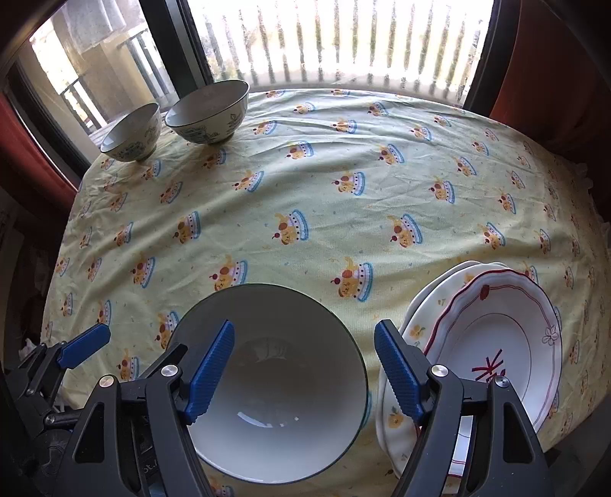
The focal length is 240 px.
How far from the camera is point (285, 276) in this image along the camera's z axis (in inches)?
8.46

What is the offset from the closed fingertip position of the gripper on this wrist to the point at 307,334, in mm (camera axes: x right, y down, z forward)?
(1, 5, 2)

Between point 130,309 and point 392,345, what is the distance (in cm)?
26.5

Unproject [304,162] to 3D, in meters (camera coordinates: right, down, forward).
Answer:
(0.002, -0.118, 0.261)

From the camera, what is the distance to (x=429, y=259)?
207mm

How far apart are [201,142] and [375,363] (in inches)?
12.89

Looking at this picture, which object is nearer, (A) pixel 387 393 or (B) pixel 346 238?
(A) pixel 387 393

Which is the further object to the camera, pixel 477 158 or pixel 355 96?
pixel 355 96

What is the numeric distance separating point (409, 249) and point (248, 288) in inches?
6.31

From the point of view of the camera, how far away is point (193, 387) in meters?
0.067

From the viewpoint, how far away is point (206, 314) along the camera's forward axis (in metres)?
0.135

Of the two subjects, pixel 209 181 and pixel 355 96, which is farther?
pixel 355 96

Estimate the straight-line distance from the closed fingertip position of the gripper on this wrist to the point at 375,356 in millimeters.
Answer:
89

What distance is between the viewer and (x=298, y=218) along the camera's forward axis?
238 mm

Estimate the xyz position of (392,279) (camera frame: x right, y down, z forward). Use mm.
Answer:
(81, 16, 204)

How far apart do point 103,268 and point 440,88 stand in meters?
2.376

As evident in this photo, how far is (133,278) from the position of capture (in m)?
0.226

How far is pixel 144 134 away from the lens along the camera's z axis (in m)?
0.257

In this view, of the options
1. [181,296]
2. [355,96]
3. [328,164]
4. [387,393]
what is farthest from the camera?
[355,96]

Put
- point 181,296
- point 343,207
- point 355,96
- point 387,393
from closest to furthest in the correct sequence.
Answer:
point 387,393, point 181,296, point 343,207, point 355,96

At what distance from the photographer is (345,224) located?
0.231m

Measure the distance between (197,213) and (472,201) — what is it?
330 millimetres

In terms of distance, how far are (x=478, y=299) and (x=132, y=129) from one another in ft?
1.805

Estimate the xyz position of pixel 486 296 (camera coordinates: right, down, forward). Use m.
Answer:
(0.146, 0.027, 0.145)

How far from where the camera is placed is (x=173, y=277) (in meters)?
0.221

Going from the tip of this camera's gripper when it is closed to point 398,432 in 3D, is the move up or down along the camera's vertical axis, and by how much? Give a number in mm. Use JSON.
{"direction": "down", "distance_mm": 80}

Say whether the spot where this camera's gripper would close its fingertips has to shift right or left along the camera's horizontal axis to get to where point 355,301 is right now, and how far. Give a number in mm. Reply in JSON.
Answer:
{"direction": "right", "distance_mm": 45}
